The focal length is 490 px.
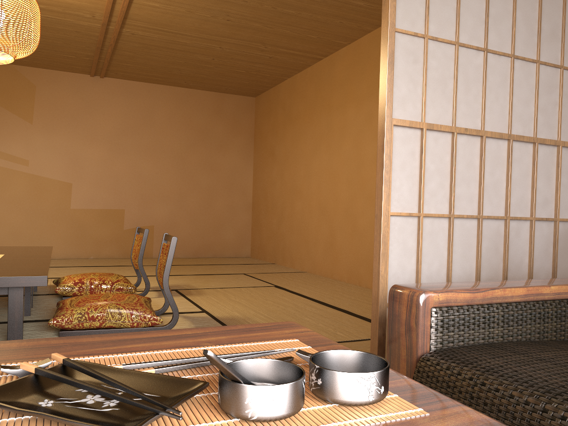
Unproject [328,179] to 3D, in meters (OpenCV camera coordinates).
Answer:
(0.50, -0.49, 5.51)

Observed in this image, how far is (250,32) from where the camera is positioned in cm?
492

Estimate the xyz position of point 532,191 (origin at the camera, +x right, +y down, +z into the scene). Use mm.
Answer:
(937, -118, 1856)

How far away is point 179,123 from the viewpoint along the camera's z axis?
23.6 ft

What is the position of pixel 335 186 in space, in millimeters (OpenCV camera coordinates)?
(566, -401, 5369)

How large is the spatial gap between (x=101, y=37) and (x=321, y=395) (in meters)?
5.47

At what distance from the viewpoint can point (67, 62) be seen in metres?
6.15

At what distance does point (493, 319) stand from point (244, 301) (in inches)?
110

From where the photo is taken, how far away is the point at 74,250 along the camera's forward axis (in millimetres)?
6662

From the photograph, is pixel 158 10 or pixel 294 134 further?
pixel 294 134

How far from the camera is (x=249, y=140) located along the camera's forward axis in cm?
766

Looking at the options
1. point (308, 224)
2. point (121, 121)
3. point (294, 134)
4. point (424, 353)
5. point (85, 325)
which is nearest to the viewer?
point (424, 353)

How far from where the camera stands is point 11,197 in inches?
249

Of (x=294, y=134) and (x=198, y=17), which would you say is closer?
(x=198, y=17)

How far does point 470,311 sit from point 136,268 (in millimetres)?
3453

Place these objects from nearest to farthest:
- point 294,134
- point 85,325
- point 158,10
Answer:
point 85,325, point 158,10, point 294,134

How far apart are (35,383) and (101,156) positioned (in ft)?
22.1

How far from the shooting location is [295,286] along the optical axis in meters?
4.74

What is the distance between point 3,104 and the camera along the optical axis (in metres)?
6.27

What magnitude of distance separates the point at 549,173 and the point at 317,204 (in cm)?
264

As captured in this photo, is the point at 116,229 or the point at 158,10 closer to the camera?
the point at 158,10

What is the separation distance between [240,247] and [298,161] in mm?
2032

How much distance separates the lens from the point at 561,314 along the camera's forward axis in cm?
130
